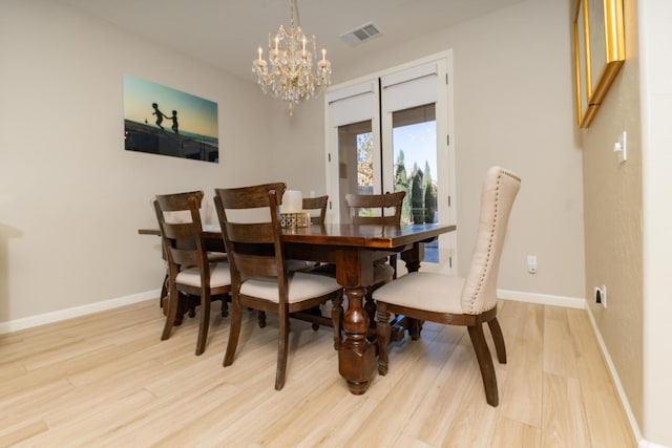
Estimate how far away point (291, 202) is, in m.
2.145
